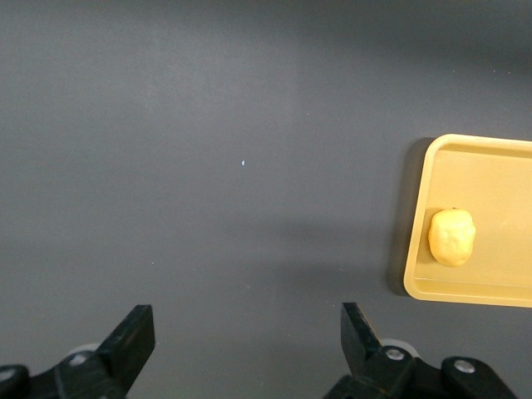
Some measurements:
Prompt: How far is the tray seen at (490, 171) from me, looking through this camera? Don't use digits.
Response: Fifty-one centimetres.

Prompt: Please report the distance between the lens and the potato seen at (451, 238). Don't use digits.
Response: Forty-seven centimetres.

